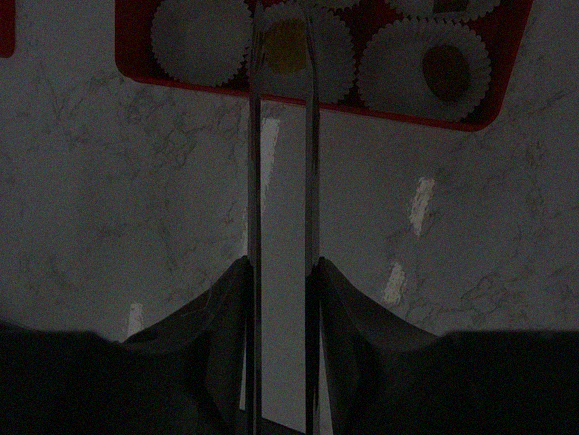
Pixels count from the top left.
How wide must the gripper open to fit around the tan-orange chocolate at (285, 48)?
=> Maybe 0.7 inches.
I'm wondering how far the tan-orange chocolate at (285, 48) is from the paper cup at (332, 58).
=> About 4.1 inches apart.
